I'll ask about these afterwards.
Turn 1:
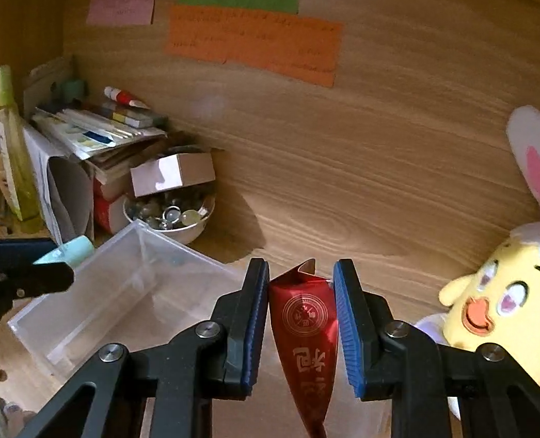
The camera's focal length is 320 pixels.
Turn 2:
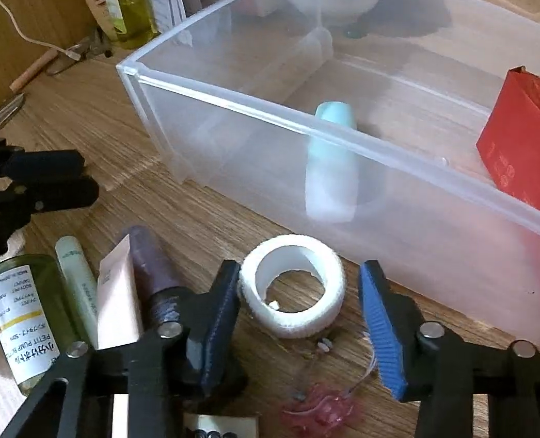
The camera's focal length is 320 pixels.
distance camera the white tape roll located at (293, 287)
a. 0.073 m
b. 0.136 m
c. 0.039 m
b

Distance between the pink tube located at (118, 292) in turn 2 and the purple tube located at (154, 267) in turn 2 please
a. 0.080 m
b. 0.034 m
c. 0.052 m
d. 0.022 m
d

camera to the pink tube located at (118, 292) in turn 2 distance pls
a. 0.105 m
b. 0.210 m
a

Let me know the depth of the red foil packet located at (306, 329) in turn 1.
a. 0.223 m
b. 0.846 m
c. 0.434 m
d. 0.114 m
d

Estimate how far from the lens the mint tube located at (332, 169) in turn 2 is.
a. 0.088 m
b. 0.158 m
a

